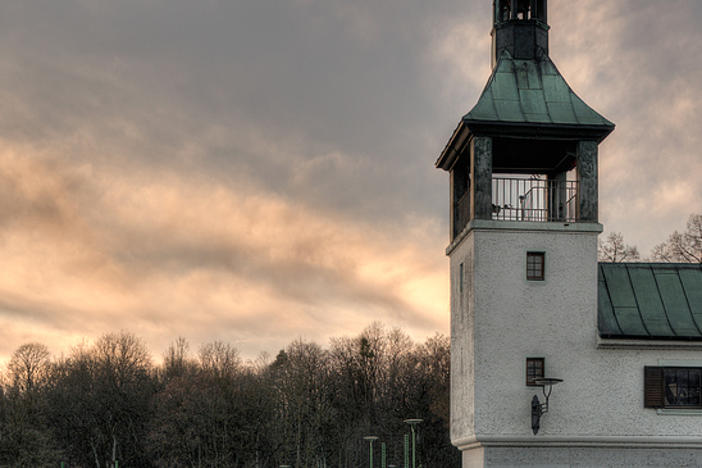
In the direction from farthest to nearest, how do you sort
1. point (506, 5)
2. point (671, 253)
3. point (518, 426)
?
point (671, 253) > point (506, 5) > point (518, 426)

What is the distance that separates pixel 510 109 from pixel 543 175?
13.2ft

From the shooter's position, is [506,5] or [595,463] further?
[506,5]

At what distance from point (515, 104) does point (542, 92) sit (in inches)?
43.8

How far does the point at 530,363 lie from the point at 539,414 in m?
1.49

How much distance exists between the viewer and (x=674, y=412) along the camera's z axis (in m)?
27.7

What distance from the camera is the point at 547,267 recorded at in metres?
28.6

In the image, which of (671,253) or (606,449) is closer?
(606,449)

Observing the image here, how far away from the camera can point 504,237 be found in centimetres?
2867

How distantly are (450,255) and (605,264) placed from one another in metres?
4.63

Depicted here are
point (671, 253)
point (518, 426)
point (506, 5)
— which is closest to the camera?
point (518, 426)

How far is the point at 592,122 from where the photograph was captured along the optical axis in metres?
29.5

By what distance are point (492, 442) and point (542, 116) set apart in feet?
30.6

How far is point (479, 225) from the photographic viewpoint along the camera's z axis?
28.6 meters

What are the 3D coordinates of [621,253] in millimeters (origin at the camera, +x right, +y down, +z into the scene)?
(15862, 1138, 60815)

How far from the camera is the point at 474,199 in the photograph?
1138 inches

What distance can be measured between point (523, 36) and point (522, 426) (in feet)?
40.5

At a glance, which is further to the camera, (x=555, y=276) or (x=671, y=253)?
(x=671, y=253)

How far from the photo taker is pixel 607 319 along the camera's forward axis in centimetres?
2853

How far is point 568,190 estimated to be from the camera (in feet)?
99.5

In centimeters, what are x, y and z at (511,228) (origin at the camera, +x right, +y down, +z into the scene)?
(444, -14, 2866)

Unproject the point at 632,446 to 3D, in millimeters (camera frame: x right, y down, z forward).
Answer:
(7528, 5695, 27620)

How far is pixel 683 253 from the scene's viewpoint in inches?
2281
